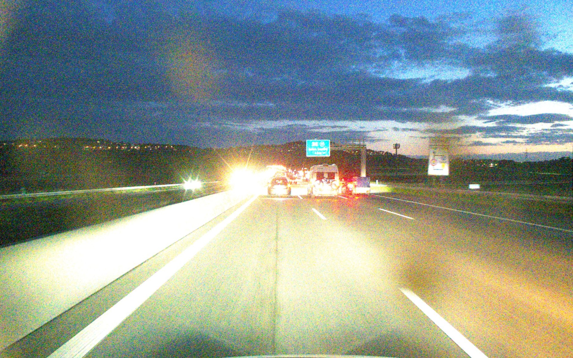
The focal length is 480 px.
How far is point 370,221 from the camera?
1794 centimetres

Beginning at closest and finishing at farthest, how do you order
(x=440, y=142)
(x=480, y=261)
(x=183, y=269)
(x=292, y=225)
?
(x=183, y=269) < (x=480, y=261) < (x=292, y=225) < (x=440, y=142)

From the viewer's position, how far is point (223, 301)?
5981 millimetres

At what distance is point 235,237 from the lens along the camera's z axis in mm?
12396

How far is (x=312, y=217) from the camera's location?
19.4m

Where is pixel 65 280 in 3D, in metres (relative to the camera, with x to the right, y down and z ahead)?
(-2.64, 1.17, 5.65)

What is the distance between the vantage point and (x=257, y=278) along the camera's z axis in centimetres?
734

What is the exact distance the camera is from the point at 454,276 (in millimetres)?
7779

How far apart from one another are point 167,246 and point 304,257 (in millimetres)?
2973

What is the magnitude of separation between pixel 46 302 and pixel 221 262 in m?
3.86

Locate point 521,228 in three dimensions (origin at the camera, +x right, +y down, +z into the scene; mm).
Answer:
(7547, 1629, 15776)

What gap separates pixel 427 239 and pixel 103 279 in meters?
8.57

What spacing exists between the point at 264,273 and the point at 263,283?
78 cm

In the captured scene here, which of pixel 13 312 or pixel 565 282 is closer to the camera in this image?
pixel 13 312

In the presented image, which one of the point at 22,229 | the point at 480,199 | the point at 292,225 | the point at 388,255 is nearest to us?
the point at 22,229

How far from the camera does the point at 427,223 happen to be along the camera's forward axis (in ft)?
55.6

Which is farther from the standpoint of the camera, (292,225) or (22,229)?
(292,225)

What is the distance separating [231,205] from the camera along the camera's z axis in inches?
943

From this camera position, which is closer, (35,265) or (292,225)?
(35,265)

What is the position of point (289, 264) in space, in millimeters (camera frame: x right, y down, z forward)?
(-39, 1502, 8566)

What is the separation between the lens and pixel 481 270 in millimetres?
8277

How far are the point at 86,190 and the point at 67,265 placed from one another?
5564 centimetres

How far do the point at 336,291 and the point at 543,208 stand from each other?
70.6 ft
